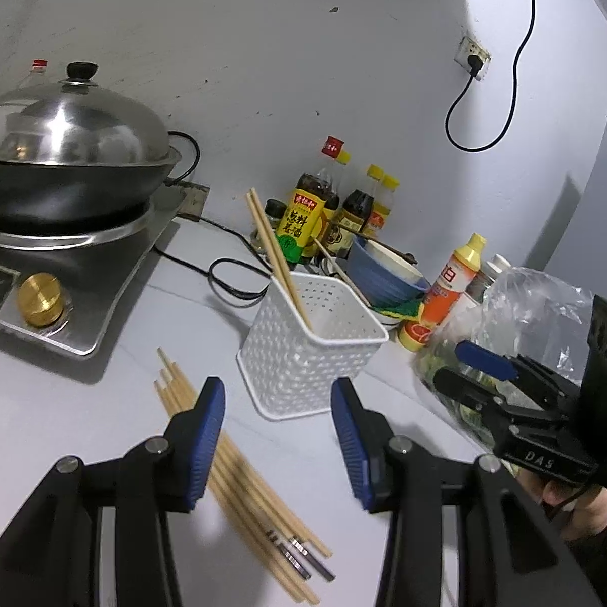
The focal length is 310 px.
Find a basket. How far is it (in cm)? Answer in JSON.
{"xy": [289, 365], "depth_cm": 26.2}
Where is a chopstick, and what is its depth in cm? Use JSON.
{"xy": [269, 243], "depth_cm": 28.2}
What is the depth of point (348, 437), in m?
0.093
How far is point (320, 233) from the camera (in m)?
0.600
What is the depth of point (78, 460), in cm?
6.6
